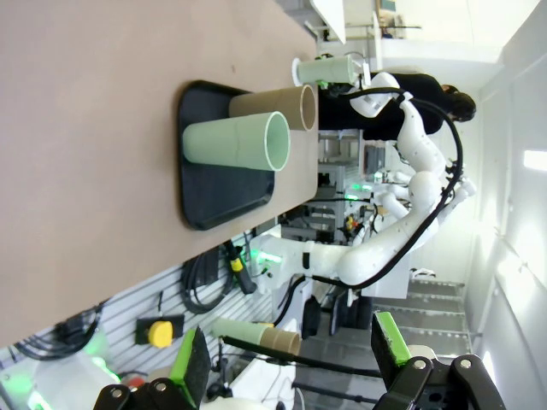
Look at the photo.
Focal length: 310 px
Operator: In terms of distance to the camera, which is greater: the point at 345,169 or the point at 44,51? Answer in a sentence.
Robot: Out of the point at 345,169 and the point at 44,51, the one further from the camera is the point at 345,169.
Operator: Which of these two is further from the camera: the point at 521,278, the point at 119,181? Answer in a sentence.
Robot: Measured from the camera, the farther of the point at 521,278 and the point at 119,181 is the point at 521,278.
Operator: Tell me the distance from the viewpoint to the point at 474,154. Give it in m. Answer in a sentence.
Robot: In this image, the depth of the point at 474,154 is roughly 4.43 m.
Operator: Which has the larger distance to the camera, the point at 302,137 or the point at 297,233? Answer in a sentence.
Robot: Looking at the point at 302,137 and the point at 297,233, the one further back is the point at 297,233.
